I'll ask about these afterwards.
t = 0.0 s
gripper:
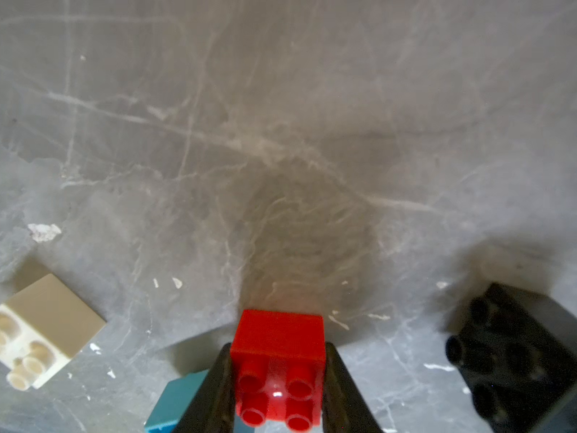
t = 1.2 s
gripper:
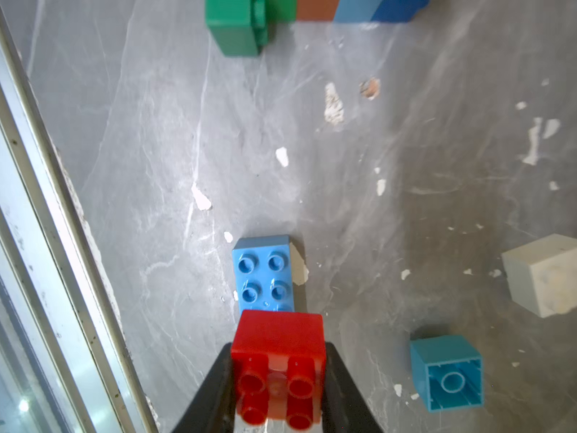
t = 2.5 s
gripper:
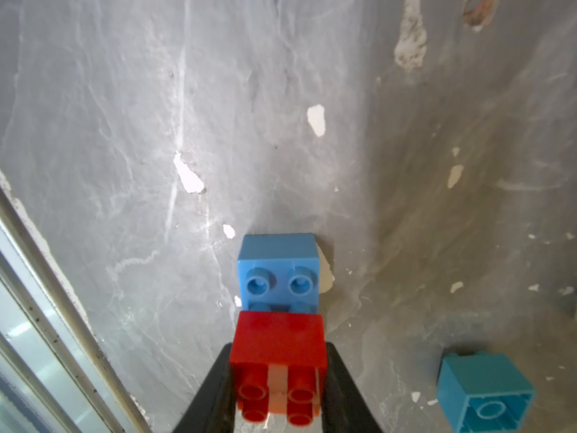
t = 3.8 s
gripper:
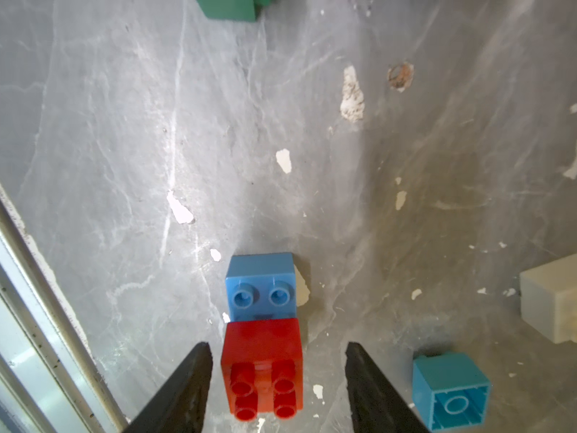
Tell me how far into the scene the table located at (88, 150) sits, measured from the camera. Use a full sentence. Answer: In camera coordinates, the table located at (88, 150) has a depth of 10.2 centimetres.
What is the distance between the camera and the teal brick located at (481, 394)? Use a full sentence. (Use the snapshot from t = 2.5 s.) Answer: The depth of the teal brick located at (481, 394) is 12.2 centimetres.
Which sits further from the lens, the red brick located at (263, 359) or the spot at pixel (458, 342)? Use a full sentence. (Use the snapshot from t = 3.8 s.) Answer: Measured from the camera, the farther of the spot at pixel (458, 342) and the red brick located at (263, 359) is the spot at pixel (458, 342).
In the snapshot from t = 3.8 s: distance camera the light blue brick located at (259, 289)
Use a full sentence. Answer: Looking through the camera, the light blue brick located at (259, 289) is about 11.0 centimetres away.
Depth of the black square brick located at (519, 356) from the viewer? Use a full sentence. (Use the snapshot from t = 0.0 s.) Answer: From where the picture was taken, the black square brick located at (519, 356) is about 7.3 centimetres away.
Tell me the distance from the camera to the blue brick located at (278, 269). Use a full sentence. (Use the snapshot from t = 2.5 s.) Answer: Measured from the camera, the blue brick located at (278, 269) is 9.3 centimetres away.
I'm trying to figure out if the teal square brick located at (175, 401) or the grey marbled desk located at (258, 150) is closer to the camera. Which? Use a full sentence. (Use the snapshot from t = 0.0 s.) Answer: Between the teal square brick located at (175, 401) and the grey marbled desk located at (258, 150), the one that comes first in depth is the grey marbled desk.
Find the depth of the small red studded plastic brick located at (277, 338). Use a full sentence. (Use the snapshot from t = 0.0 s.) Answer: The camera's distance to the small red studded plastic brick located at (277, 338) comes out to 8.5 centimetres.
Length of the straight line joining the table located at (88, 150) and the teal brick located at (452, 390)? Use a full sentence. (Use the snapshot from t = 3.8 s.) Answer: The teal brick located at (452, 390) lies at a distance from the table located at (88, 150) of about 21.5 centimetres.
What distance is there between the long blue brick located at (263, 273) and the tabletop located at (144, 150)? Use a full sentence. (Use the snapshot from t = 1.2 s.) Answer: Between the long blue brick located at (263, 273) and the tabletop located at (144, 150), the distance is 9.8 centimetres.
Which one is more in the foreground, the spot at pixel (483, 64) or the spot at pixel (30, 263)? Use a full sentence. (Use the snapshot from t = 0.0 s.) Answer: Of the spot at pixel (483, 64) and the spot at pixel (30, 263), the one in front from the camera's view is the spot at pixel (483, 64).
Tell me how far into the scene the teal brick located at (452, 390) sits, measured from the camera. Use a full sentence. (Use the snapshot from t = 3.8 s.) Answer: The teal brick located at (452, 390) has a depth from the camera of 13.8 centimetres.
